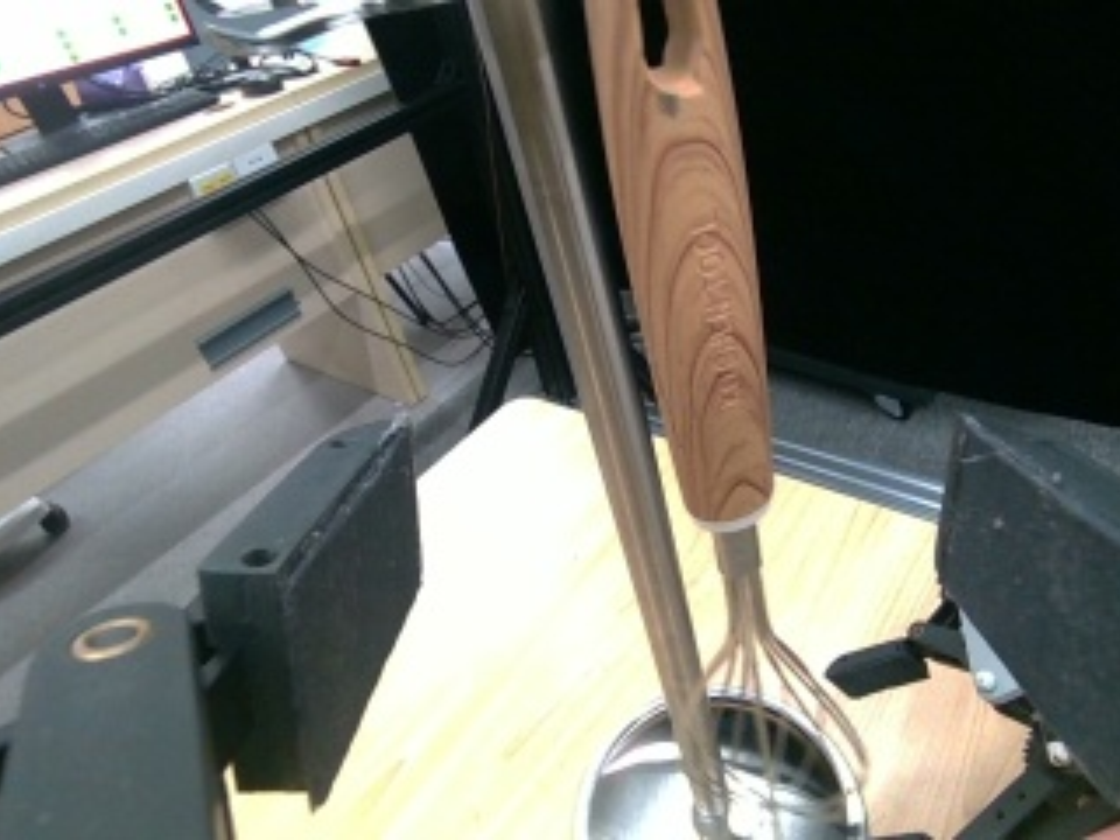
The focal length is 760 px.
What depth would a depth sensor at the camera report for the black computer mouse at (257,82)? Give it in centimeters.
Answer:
about 142.1 cm
